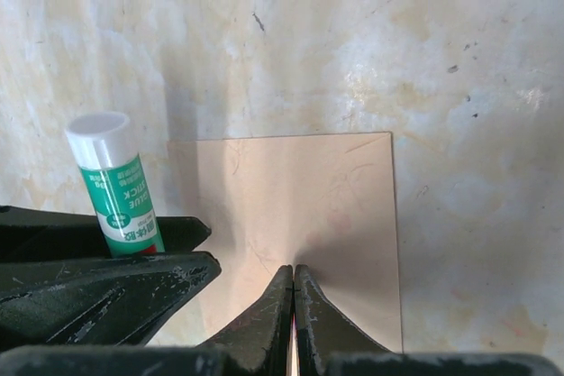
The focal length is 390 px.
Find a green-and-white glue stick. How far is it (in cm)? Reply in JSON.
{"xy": [99, 132], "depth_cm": 11.9}
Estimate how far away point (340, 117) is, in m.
0.122
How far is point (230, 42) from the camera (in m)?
0.138
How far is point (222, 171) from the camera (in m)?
0.163
